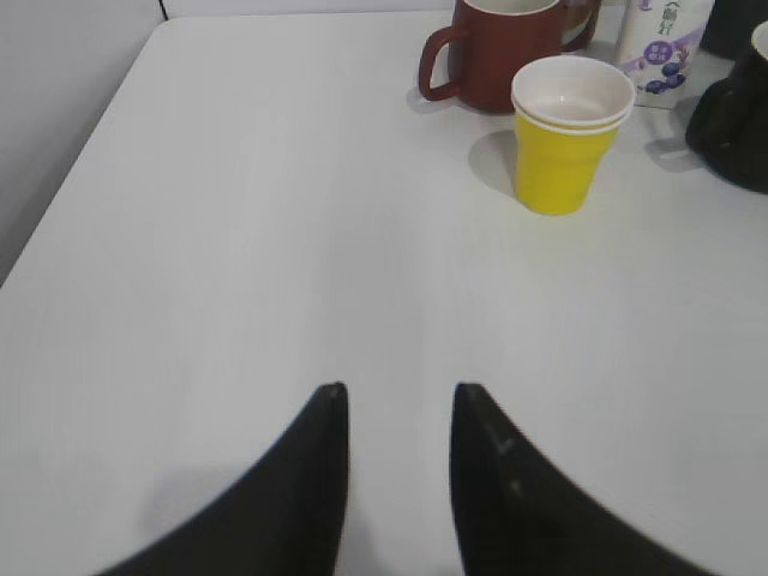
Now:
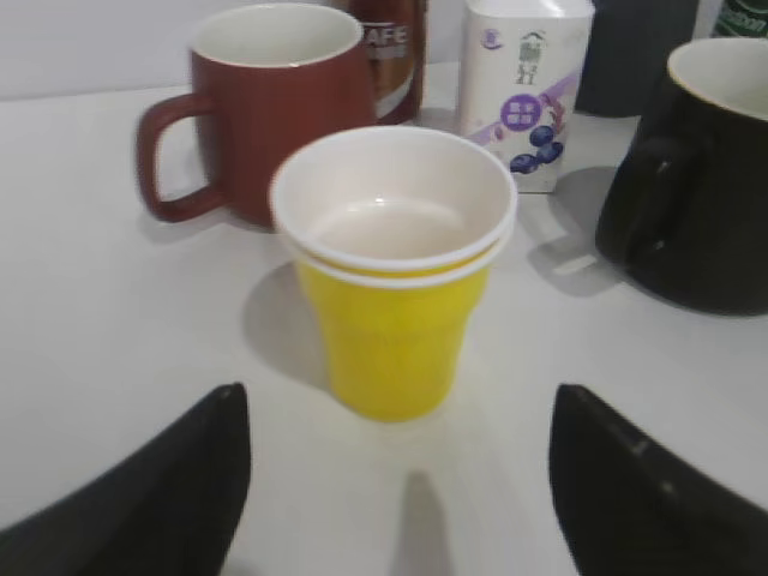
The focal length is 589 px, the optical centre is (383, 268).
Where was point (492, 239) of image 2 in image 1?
[617, 117]
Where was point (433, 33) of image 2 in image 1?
out of view
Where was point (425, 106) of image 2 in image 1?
[594, 39]
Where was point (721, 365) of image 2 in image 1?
[744, 214]
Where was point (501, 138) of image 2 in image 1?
[642, 68]
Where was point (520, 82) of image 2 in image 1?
[660, 32]
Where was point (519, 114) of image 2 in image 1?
[657, 53]
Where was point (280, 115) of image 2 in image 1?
[507, 43]
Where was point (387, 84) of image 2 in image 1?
[571, 22]
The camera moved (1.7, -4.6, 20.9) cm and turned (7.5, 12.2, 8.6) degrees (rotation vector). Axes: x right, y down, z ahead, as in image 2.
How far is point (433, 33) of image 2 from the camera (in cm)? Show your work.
In image 1: out of view, so can't triangulate
Estimated depth ≈ 44.3 cm
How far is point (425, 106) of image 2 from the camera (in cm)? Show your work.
In image 1: (594, 39)
Lens distortion: small
With the camera's turn undone = (594, 39) rotated by (-7.5, -12.2, -8.6) degrees = (428, 115)
Parallax in y = 115 − 106 = 9 px, too small to triangulate
Estimated depth ≈ 40.0 cm
